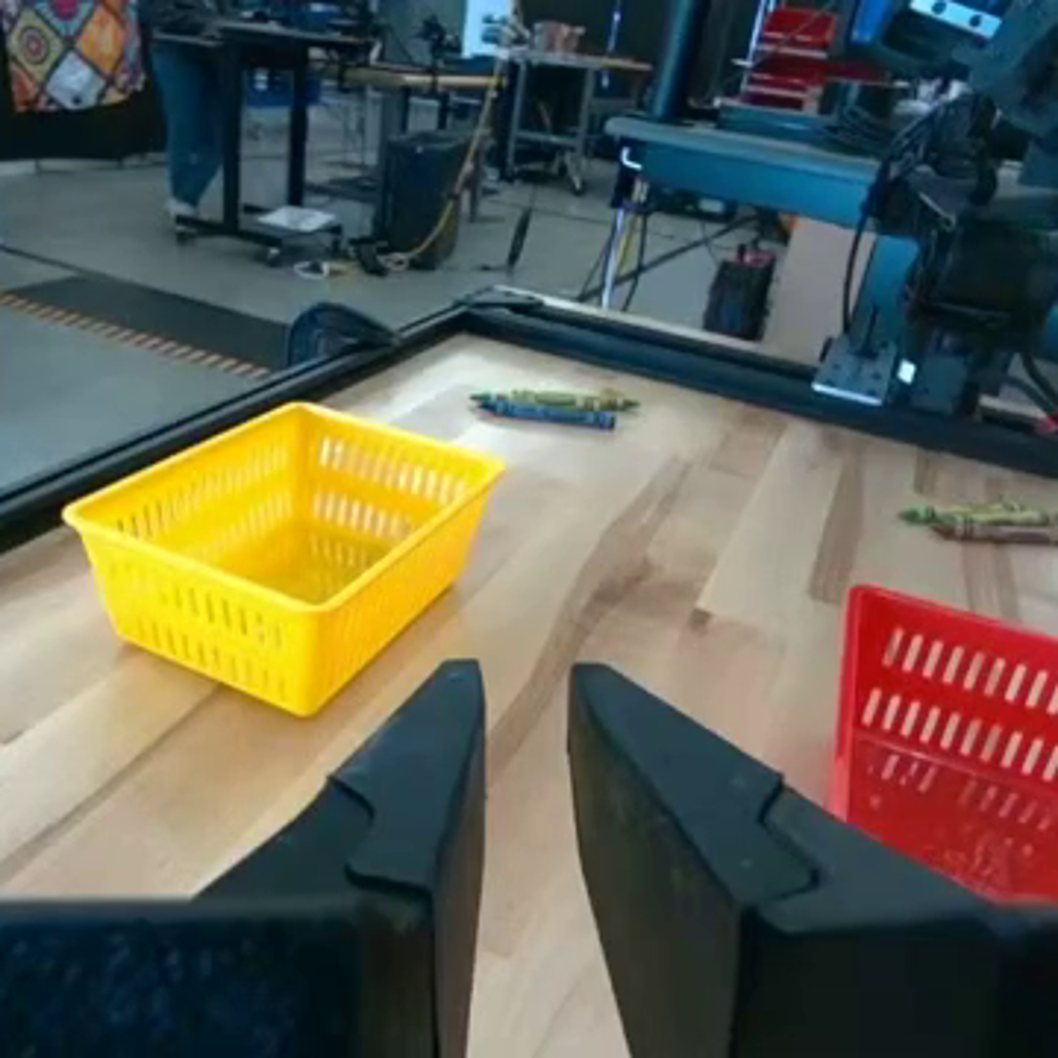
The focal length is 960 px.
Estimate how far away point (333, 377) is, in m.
0.629
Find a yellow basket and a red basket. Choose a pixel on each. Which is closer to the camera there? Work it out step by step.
Yellow basket: at (274, 545), depth ≈ 43.9 cm
Red basket: at (1038, 774), depth ≈ 34.1 cm
Comparison: 34.1 < 43.9
Answer: red basket
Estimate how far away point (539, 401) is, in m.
0.647
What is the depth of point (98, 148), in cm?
562.0
